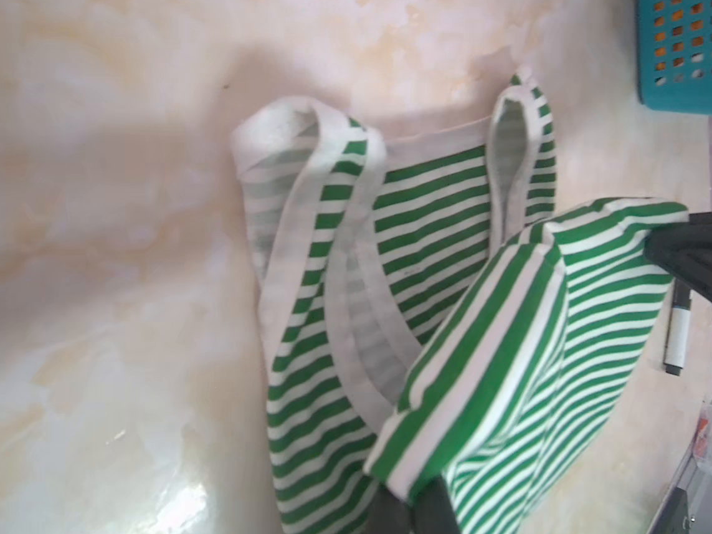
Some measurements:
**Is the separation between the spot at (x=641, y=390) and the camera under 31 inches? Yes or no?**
Yes

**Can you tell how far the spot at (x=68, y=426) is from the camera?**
About 5.2 inches

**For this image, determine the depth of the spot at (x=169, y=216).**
About 5.4 inches

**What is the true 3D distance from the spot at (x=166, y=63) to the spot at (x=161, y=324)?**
About 2.9 inches

